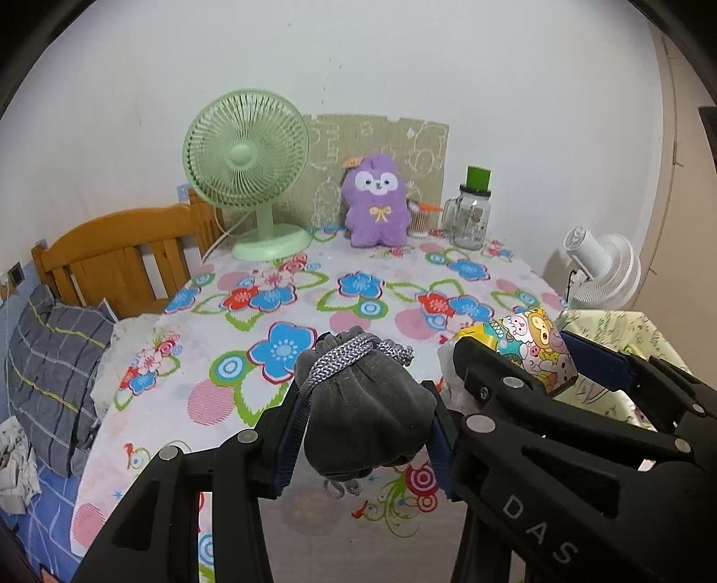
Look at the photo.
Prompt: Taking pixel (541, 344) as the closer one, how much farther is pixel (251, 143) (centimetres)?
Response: approximately 21.4cm

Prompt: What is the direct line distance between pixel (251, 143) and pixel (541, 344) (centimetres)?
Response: approximately 44.2cm

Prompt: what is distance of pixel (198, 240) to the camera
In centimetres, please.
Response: approximately 60.2cm

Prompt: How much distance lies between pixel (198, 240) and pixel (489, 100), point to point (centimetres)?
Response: approximately 83.4cm

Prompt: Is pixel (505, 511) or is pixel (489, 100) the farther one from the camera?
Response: pixel (489, 100)

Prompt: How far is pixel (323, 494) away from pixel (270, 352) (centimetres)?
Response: approximately 17.9cm

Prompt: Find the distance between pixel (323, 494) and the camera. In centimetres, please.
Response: approximately 18.4cm

